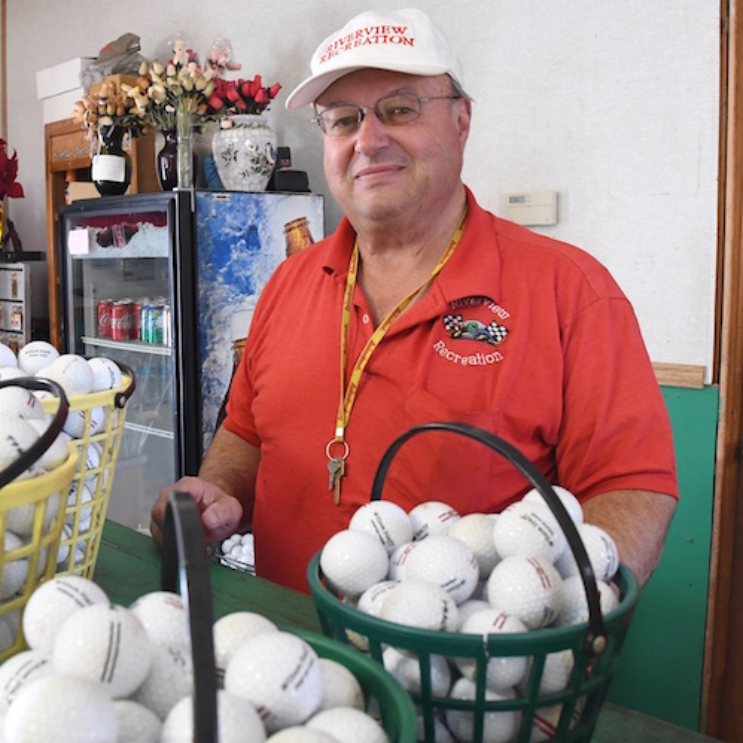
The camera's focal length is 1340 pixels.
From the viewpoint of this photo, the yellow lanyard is 5.1 ft away.
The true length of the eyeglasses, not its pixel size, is 0.6 ft.
